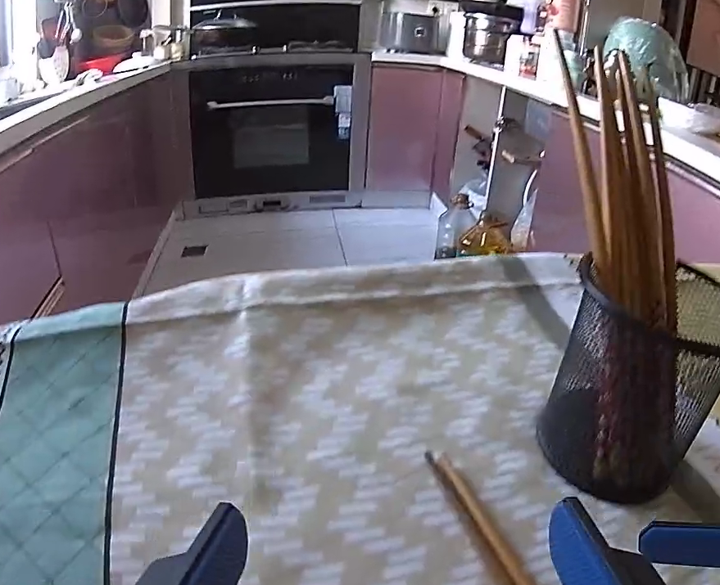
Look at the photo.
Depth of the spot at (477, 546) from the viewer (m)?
0.19
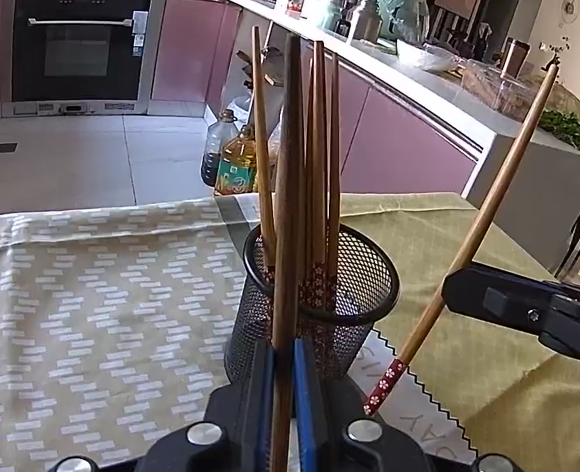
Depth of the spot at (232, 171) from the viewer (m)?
1.68
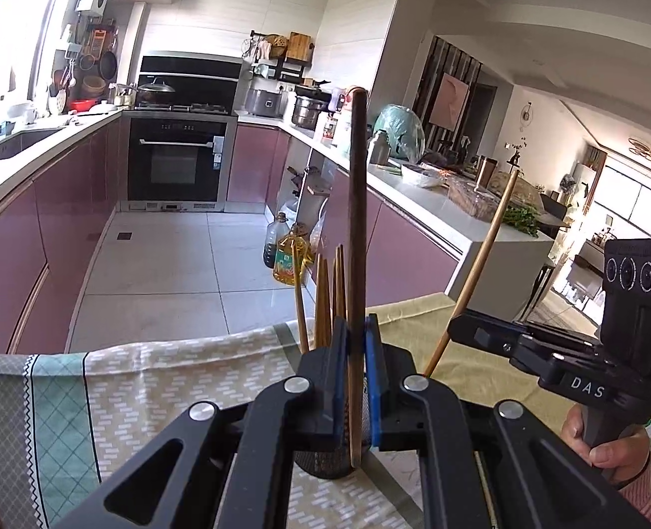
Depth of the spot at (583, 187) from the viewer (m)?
4.71
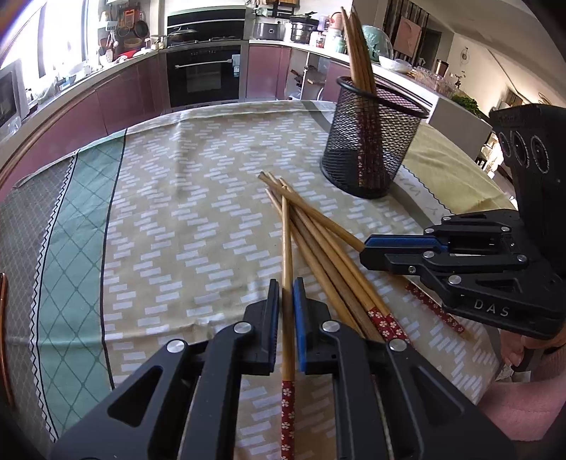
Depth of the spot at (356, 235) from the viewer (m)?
0.17
